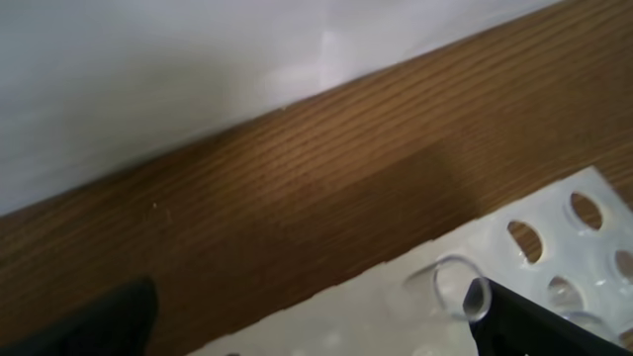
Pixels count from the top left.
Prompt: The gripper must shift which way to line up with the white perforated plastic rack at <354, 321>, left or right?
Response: Right

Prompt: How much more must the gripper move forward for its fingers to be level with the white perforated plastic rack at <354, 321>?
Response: 11 millimeters

